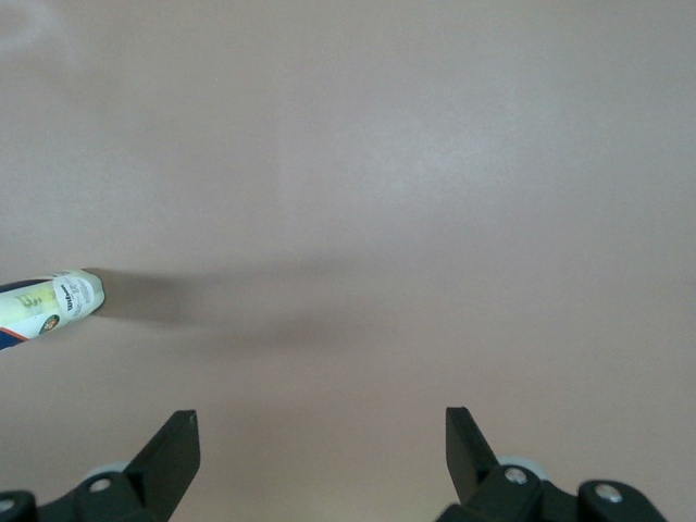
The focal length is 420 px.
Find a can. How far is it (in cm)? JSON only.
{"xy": [37, 305], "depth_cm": 49.6}
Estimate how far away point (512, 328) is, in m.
0.63
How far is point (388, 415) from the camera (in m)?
0.65
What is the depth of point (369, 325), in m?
0.63
